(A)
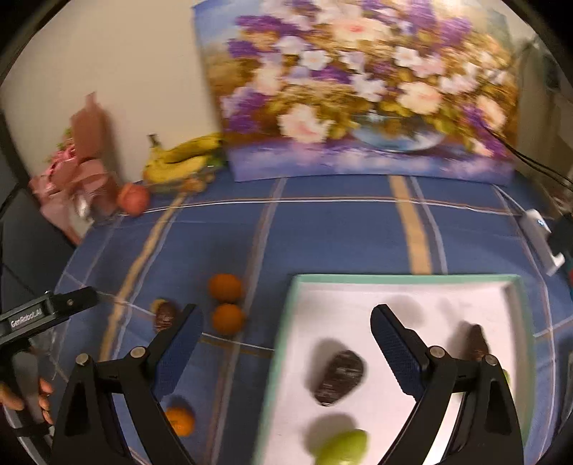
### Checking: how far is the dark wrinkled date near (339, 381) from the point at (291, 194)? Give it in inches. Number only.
11.3

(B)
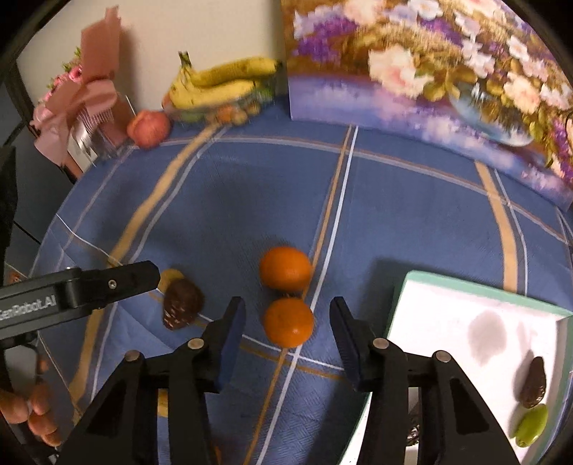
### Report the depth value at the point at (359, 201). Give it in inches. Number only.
7.9

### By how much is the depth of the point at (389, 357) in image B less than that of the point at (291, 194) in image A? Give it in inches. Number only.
11.4

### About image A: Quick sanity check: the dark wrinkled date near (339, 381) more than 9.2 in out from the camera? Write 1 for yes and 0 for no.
0

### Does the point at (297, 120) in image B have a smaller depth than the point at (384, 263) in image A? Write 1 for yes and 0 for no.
0

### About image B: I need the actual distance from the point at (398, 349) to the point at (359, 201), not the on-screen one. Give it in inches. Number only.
6.2

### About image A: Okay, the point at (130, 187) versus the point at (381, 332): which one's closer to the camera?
point at (381, 332)

